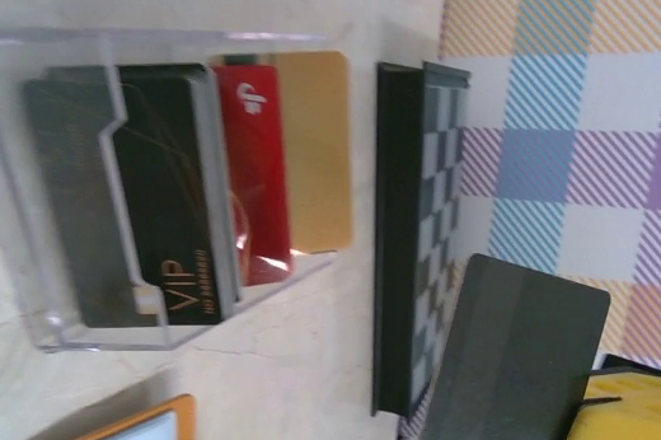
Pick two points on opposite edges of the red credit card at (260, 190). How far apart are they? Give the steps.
Real span: about 8.4 cm
Edges: (244, 65), (272, 281)
Span in the image = sqrt((272 - 244)^2 + (281 - 65)^2) = 218 px
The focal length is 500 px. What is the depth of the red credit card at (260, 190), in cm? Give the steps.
Depth = focal length * real span / span in the image = 500 * 8.4 / 218 = 19.3 cm
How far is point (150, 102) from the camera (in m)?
0.16
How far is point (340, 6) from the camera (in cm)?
34.8
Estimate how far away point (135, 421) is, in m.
0.21
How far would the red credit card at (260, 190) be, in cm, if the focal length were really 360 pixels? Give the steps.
Depth = focal length * real span / span in the image = 360 * 8.4 / 218 = 13.9 cm
